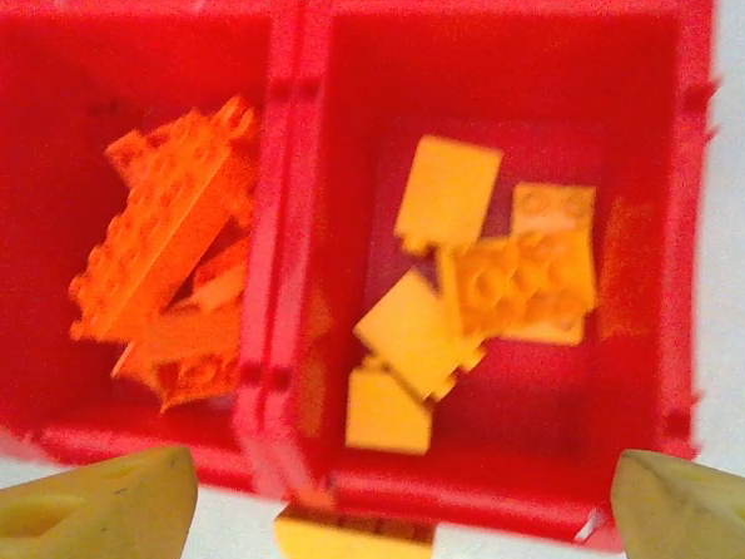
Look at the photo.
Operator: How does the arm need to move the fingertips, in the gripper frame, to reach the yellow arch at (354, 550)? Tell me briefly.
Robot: Go 19mm to the left, 100mm down and 56mm forward.
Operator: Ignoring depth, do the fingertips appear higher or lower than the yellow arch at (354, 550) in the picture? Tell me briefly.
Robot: The fingertips are higher in the picture.
